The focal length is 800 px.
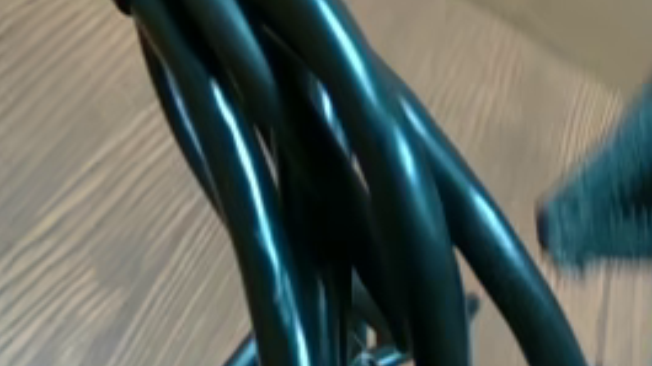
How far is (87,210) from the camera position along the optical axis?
494mm

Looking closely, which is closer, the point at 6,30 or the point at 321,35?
the point at 321,35

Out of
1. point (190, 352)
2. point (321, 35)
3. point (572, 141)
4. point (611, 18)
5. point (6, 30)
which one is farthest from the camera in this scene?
point (611, 18)

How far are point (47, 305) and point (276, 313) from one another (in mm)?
402

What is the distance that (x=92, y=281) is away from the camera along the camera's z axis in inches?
18.32

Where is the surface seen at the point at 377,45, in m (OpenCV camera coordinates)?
(0.048, -0.128, 0.733)

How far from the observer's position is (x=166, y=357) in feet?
1.49

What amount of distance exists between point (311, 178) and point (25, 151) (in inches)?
18.20

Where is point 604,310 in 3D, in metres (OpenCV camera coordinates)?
(0.218, 0.100, 0.634)

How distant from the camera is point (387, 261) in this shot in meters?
0.07

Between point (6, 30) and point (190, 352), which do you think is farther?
point (6, 30)

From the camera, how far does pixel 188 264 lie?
500 millimetres

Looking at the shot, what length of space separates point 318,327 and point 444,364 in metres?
0.01

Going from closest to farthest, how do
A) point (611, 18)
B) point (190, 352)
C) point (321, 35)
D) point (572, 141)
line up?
point (321, 35), point (190, 352), point (572, 141), point (611, 18)

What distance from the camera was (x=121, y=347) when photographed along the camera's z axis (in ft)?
1.47

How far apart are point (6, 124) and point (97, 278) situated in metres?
0.12

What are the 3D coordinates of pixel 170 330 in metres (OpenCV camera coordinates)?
(-0.089, 0.084, 0.466)

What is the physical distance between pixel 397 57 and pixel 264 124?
67.1cm

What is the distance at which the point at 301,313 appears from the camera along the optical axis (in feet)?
0.25

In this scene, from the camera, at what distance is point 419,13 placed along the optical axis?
2.634 ft

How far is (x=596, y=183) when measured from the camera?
20.2cm

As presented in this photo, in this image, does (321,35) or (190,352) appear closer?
(321,35)

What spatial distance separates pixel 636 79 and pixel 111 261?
619mm
